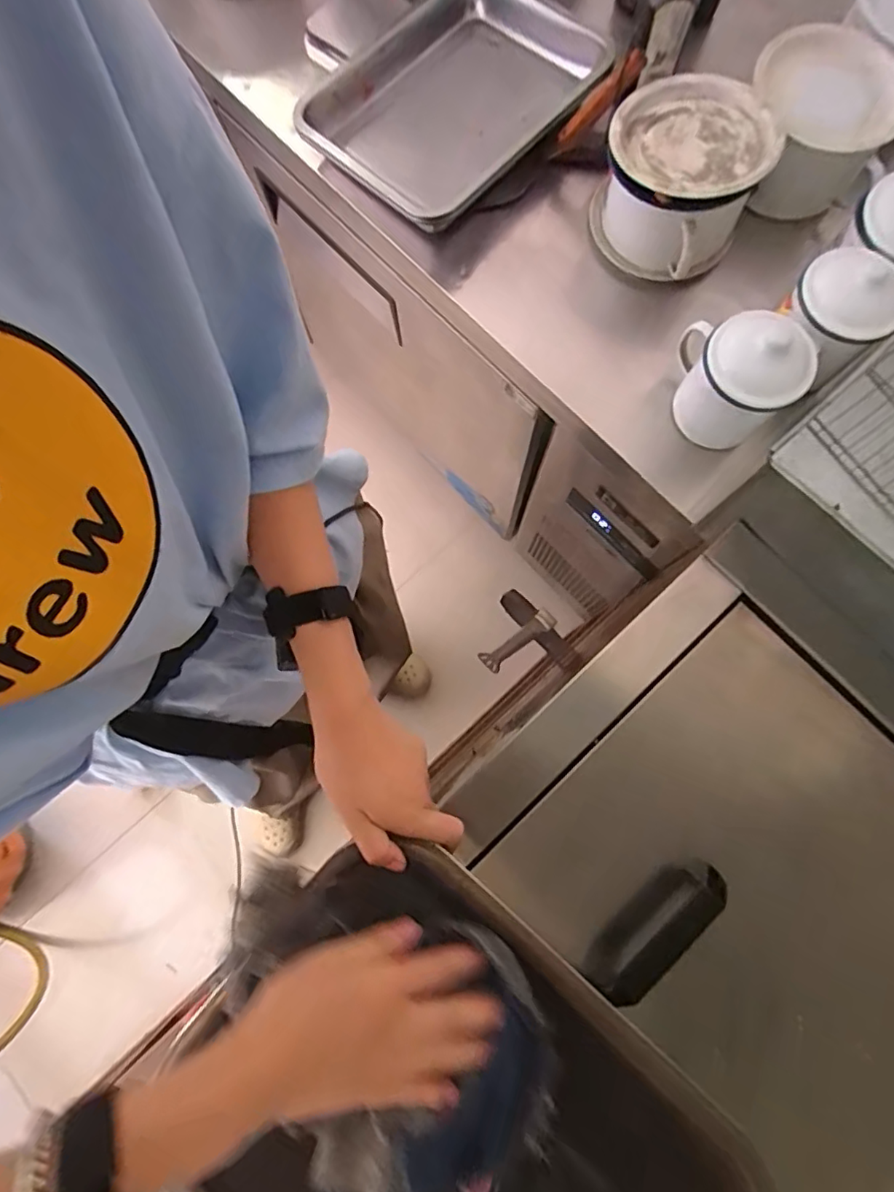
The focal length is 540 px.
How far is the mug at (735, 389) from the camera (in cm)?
57.7
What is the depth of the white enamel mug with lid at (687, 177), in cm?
63.7
